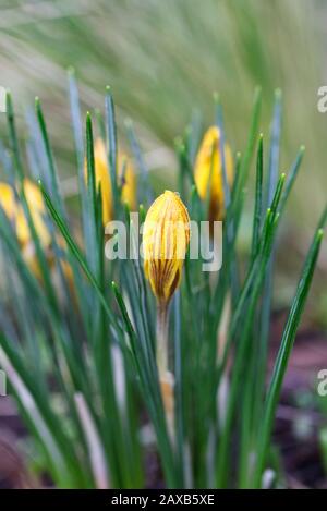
In three-dimensional space, how far apart are the narrow grass-like leaf @ (x=286, y=355) and the spot at (x=246, y=362)? Roughly is fine. Reply in plain English.
approx 5 centimeters
In the actual world, the flower stem @ (x=162, y=338) is how far from the spot at (x=259, y=368)? Roughly is fine. Reply in plain English.
About 4 centimeters, straight-line.
Determine the distance from the spot at (x=177, y=435) to the spot at (x=161, y=276). Roughly is fine. Reply in plain English.
Looks like 6 centimeters.
Say the depth of the flower stem @ (x=162, y=338). Roughly is fine. Reply in plain English.
I'd estimate 32 centimeters.
Which one is less deep in the scene, the narrow grass-like leaf @ (x=286, y=355) or the spot at (x=246, y=362)? Reply in plain English.
The narrow grass-like leaf @ (x=286, y=355), I think.
